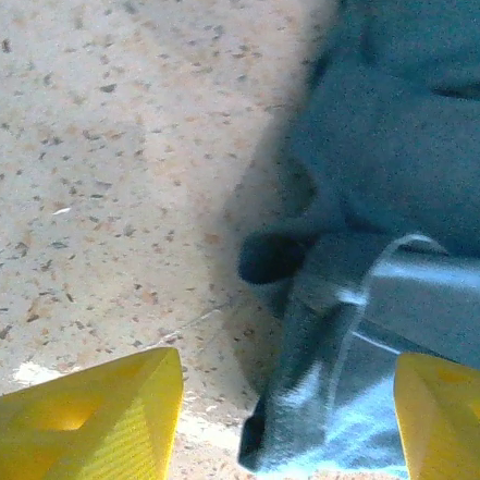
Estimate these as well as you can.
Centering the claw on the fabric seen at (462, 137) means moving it 6.4 centimetres right and 2.8 centimetres up.
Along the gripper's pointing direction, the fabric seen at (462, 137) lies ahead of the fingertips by 8.7 centimetres.
